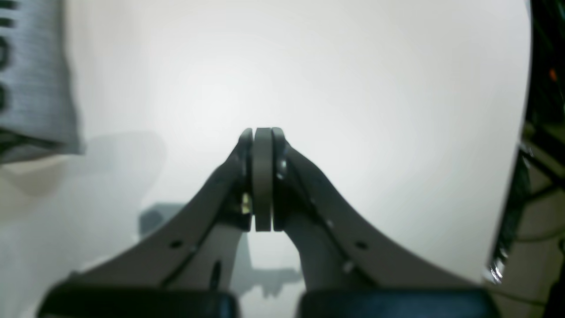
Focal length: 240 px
Tell me the distance from the viewpoint to pixel (422, 129). Reply in plain English.

Roughly 25.1 cm.

Give me the range from the camera to the T-shirt. Reply in plain English.

14.1 cm.

Please report the distance between the lens and pixel (175, 122). Reply in plain English.

I'd estimate 17.4 cm.

